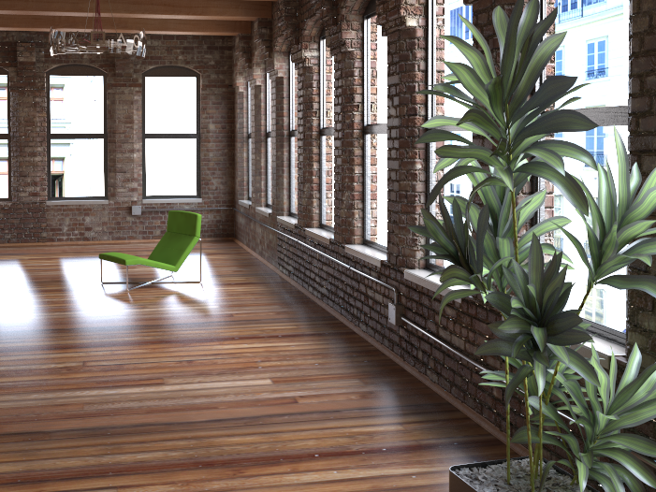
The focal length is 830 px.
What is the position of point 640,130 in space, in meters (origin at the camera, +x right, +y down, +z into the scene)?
(1.23, -0.46, 3.32)

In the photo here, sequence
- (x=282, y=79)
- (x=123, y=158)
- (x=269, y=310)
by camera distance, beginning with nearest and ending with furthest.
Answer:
(x=269, y=310) < (x=282, y=79) < (x=123, y=158)

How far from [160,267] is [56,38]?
323 cm

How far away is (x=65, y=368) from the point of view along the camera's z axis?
585 cm

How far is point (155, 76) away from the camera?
13.1m

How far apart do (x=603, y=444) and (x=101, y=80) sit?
1125cm

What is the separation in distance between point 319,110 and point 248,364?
11.4 ft

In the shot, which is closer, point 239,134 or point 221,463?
point 221,463

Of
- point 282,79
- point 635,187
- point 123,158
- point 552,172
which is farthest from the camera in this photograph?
point 123,158

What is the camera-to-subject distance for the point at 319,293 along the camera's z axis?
27.2ft

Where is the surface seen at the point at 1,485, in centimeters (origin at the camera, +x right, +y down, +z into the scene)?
(-152, 111, 387)

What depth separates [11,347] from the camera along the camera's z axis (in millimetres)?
6408

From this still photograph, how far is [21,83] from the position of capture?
1235 cm

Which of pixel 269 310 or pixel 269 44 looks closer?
pixel 269 310

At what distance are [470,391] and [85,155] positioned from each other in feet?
31.2

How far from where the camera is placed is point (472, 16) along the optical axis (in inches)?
203

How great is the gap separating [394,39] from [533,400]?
3.45 m

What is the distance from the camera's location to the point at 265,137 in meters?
11.5

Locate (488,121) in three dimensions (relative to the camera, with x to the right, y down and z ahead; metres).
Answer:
(0.55, -0.43, 2.83)

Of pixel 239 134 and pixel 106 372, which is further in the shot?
pixel 239 134

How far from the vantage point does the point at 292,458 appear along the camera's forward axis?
427cm

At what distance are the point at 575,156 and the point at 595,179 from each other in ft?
3.86

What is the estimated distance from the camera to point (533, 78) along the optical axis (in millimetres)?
2846
